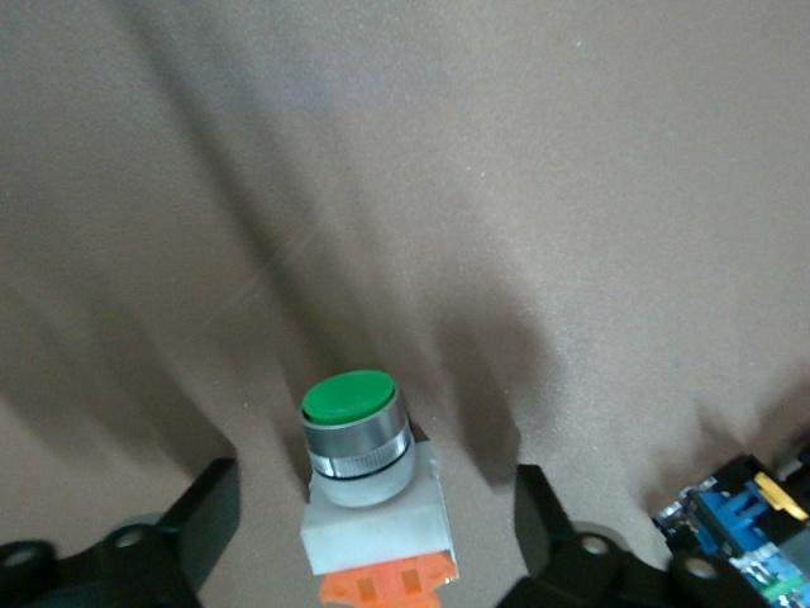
Prompt: Operator question: how far should I jog the arm left/right and up/down to center on the green cap at pixel (x=347, y=398)?
A: left by 0.5cm and down by 4.4cm
B: left by 0.5cm and up by 4.4cm
Response: B: left by 0.5cm and up by 4.4cm

Prompt: Where's the orange block at pixel (x=403, y=583) relative to you, gripper frame, all three ways?
Response: right by 0.9cm, down by 0.6cm and back by 3.8cm

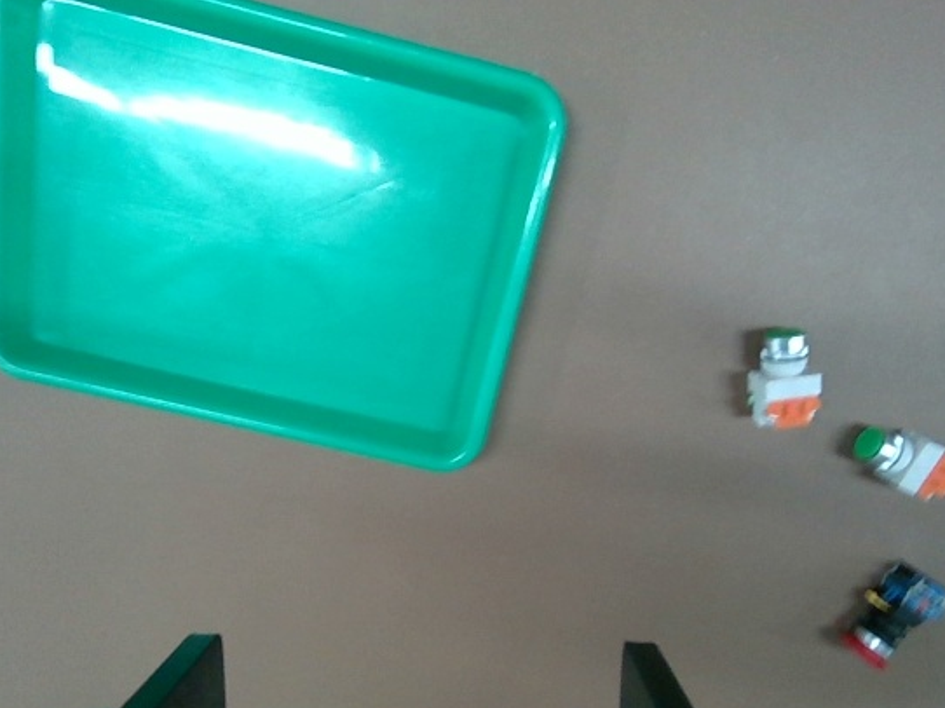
Prompt: Operator question: how far should I jog the arm left/right and up/down to center on the green tray at pixel (x=260, y=217)?
A: left by 12.2cm and down by 17.1cm
B: left by 12.2cm and up by 17.1cm
C: right by 12.2cm and down by 17.1cm
D: right by 12.2cm and up by 17.1cm
Response: B: left by 12.2cm and up by 17.1cm

Prompt: Where's the green cap at pixel (x=872, y=438) relative to you, gripper frame, all three ways?
A: left by 29.5cm, down by 2.5cm and forward by 31.0cm
B: left by 29.5cm, up by 2.5cm and forward by 31.0cm
C: right by 29.5cm, down by 2.5cm and forward by 31.0cm
D: right by 29.5cm, up by 2.5cm and forward by 31.0cm
Response: D: right by 29.5cm, up by 2.5cm and forward by 31.0cm

